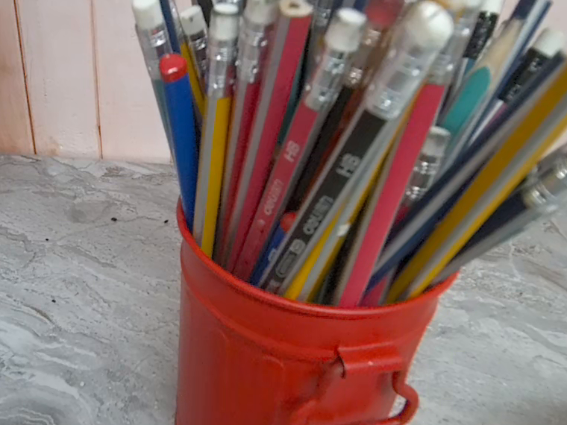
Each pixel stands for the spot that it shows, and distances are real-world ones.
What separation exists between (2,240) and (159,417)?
17.6 centimetres

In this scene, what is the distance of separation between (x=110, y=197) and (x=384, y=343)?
281 millimetres

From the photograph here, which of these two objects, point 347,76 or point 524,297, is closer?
point 347,76

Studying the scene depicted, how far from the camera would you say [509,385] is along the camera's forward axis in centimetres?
28.6

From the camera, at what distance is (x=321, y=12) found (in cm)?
12.6

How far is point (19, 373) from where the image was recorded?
0.23 meters

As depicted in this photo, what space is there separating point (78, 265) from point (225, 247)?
0.622 ft

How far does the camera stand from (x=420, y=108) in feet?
0.37

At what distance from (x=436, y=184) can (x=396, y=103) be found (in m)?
0.04

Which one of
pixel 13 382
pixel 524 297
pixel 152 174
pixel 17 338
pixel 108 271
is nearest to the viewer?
pixel 13 382

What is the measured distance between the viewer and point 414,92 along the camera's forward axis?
100mm

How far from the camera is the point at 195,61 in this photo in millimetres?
131

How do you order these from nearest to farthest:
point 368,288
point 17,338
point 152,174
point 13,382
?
point 368,288 → point 13,382 → point 17,338 → point 152,174

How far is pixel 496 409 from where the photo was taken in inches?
10.70

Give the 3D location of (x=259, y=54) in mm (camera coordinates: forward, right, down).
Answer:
(116, -7, -33)

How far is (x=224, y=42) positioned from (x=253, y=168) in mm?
30

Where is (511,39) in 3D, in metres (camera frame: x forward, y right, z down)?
(0.139, 0.052, -0.038)

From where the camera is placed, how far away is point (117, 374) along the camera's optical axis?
9.61 inches

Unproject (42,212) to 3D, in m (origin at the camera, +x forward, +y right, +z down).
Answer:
(0.345, -0.180, 0.000)

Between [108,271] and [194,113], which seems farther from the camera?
[108,271]

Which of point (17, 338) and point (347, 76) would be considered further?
point (17, 338)

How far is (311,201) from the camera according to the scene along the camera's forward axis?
0.387ft

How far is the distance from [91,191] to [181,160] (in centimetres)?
26.4
